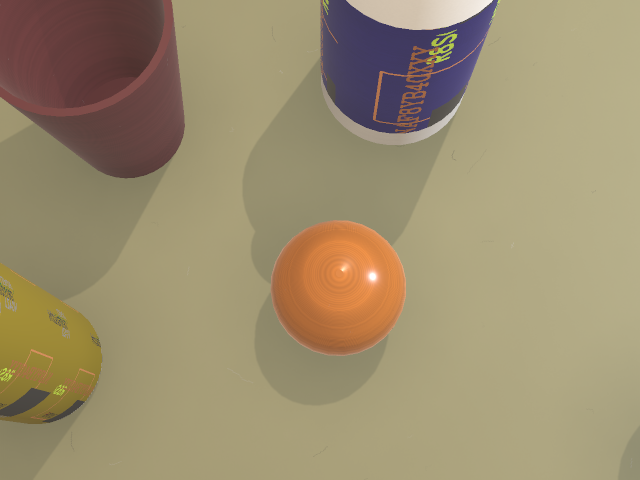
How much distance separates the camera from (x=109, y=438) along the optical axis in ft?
1.239

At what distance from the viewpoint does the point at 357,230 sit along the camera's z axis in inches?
13.85

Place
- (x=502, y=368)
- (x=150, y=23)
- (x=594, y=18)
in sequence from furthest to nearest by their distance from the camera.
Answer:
1. (x=594, y=18)
2. (x=502, y=368)
3. (x=150, y=23)

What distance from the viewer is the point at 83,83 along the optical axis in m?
0.403

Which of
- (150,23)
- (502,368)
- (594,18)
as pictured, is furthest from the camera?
(594,18)

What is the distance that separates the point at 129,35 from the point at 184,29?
49 millimetres

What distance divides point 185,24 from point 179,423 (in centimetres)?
19.0

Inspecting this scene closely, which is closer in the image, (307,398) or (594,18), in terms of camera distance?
(307,398)

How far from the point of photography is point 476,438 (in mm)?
377

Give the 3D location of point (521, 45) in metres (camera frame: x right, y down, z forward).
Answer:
(0.097, -0.094, 0.423)

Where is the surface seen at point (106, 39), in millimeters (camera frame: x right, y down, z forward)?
(-94, -88, 385)

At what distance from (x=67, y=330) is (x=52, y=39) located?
0.124 meters

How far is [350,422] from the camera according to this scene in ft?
1.244

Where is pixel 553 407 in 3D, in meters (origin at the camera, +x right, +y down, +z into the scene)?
(0.101, 0.073, 0.380)

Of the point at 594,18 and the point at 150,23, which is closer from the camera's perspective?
the point at 150,23

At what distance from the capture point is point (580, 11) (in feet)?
1.402

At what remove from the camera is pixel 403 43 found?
31.2cm

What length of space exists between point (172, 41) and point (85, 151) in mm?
66

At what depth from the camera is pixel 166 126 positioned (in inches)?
14.49

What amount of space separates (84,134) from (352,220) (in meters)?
0.130

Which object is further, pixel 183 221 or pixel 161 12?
pixel 183 221

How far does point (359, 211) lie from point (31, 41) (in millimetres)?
158

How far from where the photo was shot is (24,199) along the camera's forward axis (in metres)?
0.404
